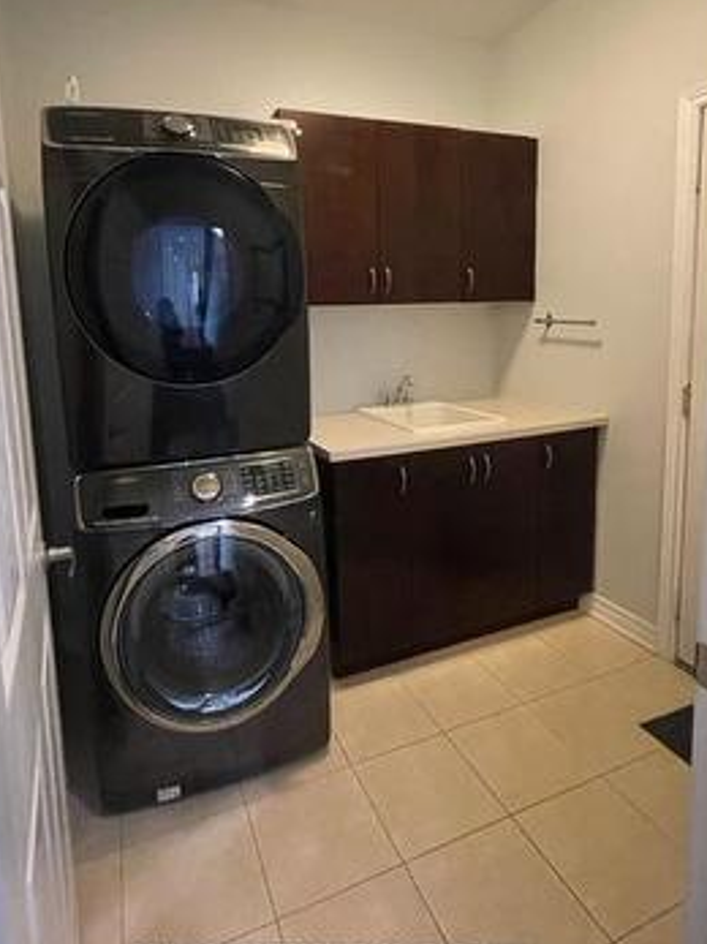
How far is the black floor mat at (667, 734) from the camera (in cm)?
195.1
